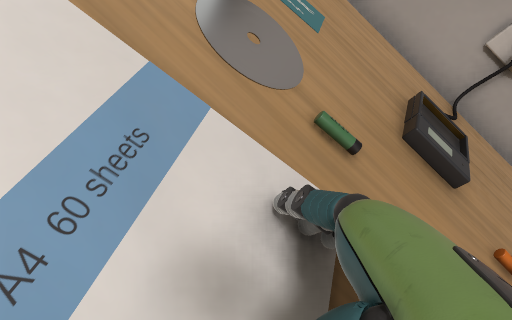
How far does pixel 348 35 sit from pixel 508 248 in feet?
1.07

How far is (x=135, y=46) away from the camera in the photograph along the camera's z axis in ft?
0.82

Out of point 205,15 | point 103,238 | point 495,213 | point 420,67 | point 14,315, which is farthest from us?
point 420,67

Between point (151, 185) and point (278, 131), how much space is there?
128 mm

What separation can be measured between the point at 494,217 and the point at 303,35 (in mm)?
324

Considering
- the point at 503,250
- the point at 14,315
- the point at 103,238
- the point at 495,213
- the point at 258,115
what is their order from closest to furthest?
1. the point at 14,315
2. the point at 103,238
3. the point at 258,115
4. the point at 503,250
5. the point at 495,213

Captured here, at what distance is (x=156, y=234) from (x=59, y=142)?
0.07 metres

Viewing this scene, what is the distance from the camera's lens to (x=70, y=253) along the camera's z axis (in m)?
0.15

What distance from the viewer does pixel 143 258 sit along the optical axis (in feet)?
0.56

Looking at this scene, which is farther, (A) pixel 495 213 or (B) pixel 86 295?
(A) pixel 495 213

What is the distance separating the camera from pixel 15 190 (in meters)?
0.15

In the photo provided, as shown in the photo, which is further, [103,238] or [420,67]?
[420,67]

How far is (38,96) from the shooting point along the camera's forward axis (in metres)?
0.18

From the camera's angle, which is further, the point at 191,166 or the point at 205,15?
the point at 205,15

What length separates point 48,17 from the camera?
0.21m

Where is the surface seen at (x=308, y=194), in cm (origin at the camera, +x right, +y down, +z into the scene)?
(2.6, 1.7, 17.9)

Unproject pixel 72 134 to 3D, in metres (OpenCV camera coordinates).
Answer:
(-0.092, -0.013, 0.183)

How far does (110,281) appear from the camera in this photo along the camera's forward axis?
0.16 m

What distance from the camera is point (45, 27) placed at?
8.18 inches

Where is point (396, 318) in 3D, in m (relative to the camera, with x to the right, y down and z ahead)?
(0.032, 0.037, 0.085)

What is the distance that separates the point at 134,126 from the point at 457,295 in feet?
0.58

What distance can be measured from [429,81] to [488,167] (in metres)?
0.17

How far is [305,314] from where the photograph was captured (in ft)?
0.68
